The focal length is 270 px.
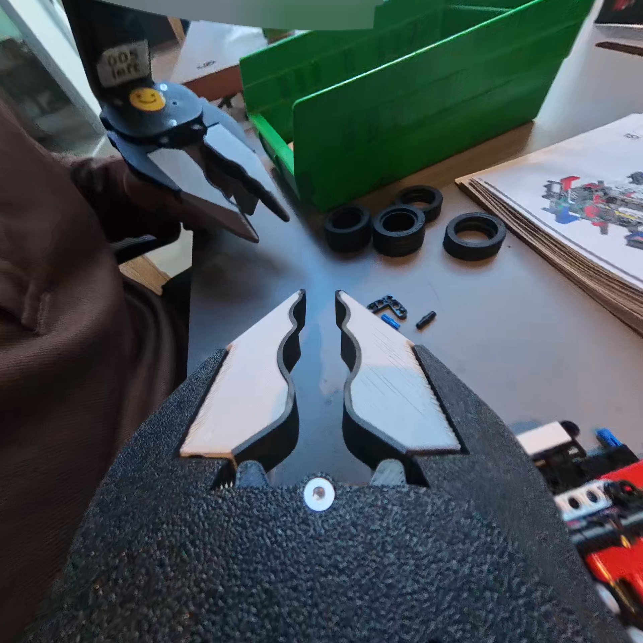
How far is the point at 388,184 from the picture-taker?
0.292 m

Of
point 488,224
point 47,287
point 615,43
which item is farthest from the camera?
point 615,43

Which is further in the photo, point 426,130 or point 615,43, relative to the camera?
point 615,43

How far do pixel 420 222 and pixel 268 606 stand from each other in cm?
23.1

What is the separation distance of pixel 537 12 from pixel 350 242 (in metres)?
0.226

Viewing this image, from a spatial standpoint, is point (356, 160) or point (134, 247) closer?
point (356, 160)

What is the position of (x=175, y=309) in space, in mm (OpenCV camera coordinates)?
(-181, -15, 334)

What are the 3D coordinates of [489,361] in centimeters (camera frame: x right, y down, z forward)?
(10.4, 2.5, 16.8)

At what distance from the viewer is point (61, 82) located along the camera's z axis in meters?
2.940

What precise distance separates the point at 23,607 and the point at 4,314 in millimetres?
143

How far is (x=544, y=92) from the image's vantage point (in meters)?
0.275

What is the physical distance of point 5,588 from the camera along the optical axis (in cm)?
12.4

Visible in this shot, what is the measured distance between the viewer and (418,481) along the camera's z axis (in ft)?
0.200

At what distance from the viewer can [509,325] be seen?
178mm

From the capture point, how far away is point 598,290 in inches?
6.69

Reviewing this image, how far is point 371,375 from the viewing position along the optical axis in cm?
8.4

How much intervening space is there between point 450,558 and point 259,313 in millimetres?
205
